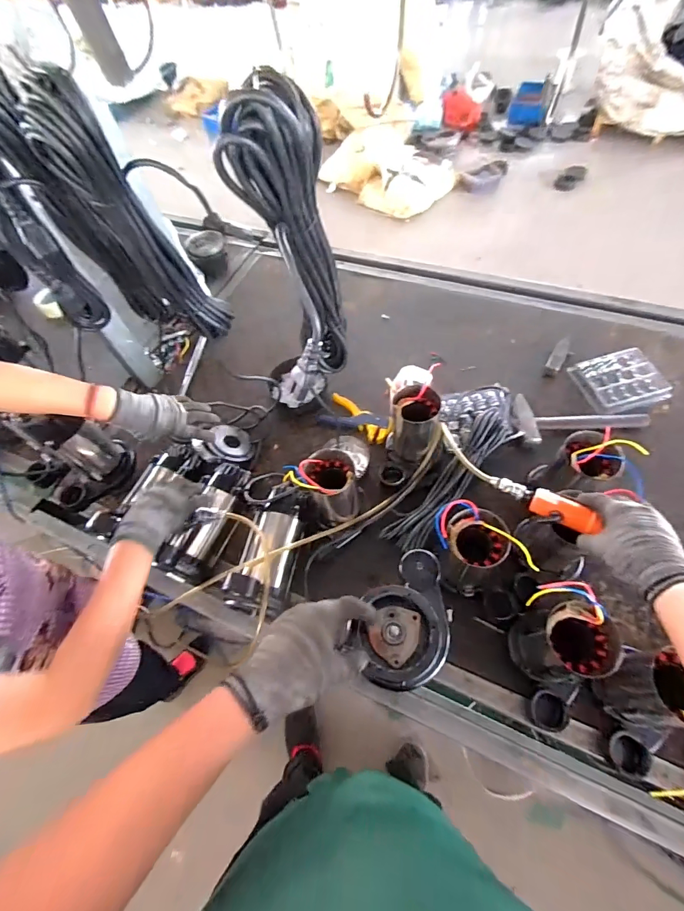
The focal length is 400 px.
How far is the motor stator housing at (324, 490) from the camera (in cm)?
74.0
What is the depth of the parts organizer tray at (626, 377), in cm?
92.0
